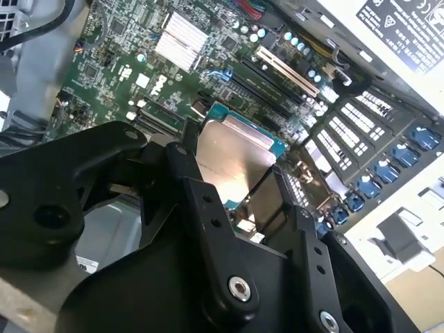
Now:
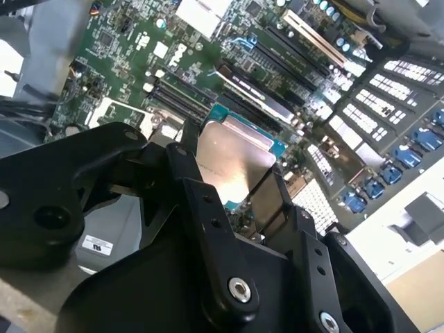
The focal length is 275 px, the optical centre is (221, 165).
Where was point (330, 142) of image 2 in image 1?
[304, 167]
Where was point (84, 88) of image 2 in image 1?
[71, 116]
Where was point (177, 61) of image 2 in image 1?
[159, 90]
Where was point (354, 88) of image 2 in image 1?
[328, 114]
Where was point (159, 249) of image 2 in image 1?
on the gripper
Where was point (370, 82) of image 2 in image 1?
[342, 110]
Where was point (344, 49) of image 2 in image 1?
[316, 80]
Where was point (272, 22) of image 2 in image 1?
[247, 55]
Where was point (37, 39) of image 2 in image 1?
[26, 70]
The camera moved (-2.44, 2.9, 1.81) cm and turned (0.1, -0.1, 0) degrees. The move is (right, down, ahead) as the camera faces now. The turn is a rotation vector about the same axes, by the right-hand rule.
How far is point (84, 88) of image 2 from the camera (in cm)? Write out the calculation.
Same point in image 1: (71, 116)
Lens distortion: small
Without the rotation = (71, 116) rotated by (-0.1, 0.1, 0) degrees = (72, 117)
Disparity in y = 117 - 88 = 29 px
Pixels from centre = 117 - 165 = -48 px
Depth = (focal length · move down - pixels from centre · move ahead) / disparity = (275 · 2.9 - (-48) · 1.81) / 29 = (797.5 - (-86.88)) / 29 = 884.38 / 29 = 30.5 cm
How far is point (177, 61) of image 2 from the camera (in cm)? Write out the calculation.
Same point in image 1: (159, 90)
Lens distortion: small
Without the rotation = (159, 90) rotated by (-0.1, 0.1, 0) degrees = (160, 91)
Disparity in y = 91 - 61 = 30 px
Pixels from centre = 91 - 165 = -74 px
Depth = (focal length · move down - pixels from centre · move ahead) / disparity = (275 · 2.9 - (-74) · 1.81) / 30 = (797.5 - (-133.94)) / 30 = 931.44 / 30 = 31.0 cm
